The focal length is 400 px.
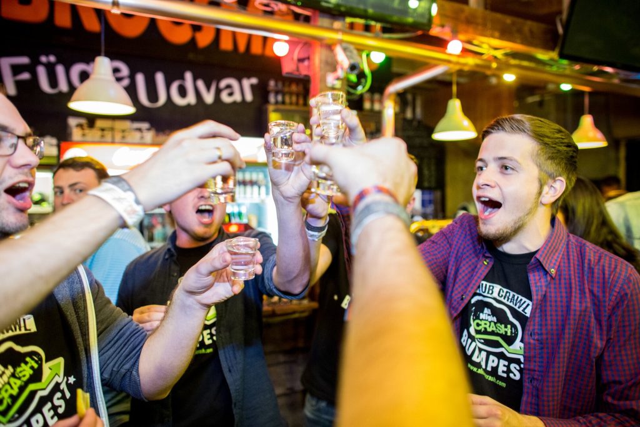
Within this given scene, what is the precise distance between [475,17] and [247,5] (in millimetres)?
2794

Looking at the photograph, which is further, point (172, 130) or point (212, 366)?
point (172, 130)

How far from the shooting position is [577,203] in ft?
9.34

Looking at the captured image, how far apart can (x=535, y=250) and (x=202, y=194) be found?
1747 millimetres

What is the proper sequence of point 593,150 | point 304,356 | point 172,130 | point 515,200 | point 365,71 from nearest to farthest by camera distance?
point 515,200 < point 365,71 < point 304,356 < point 172,130 < point 593,150

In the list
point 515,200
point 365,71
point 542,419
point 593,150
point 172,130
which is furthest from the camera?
point 593,150

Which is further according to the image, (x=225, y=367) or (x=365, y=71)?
(x=365, y=71)

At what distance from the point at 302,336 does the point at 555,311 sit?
9.43 ft

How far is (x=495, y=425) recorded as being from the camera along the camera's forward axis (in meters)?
1.23

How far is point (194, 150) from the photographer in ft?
2.82

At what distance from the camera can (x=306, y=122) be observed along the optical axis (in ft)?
18.8

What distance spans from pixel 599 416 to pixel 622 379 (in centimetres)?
16

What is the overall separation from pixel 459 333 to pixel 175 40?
4.98 meters

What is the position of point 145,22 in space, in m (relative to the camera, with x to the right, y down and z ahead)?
(-2.19, -2.40, 5.02)

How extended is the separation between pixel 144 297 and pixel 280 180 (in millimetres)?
1239

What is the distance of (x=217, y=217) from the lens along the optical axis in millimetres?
2229

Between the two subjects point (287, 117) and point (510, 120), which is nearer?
point (510, 120)

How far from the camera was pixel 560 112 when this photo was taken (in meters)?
7.83

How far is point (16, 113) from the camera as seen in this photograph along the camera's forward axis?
1.15 m

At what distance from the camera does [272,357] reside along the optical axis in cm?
401

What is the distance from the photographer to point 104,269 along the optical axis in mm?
2719

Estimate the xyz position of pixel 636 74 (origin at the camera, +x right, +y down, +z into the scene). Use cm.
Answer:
(324, -142, 409)

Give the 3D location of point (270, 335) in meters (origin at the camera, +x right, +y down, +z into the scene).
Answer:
(-0.49, 1.22, 4.00)
